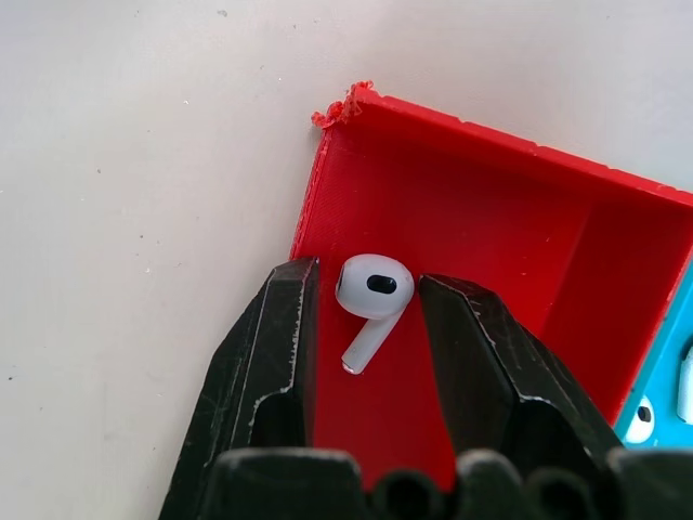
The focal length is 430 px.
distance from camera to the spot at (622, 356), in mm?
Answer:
90
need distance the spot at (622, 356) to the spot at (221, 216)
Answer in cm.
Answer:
9.6
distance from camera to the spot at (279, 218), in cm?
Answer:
10.6
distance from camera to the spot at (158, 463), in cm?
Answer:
11.9
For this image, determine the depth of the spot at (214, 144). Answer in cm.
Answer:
10.2
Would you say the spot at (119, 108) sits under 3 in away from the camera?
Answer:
No.
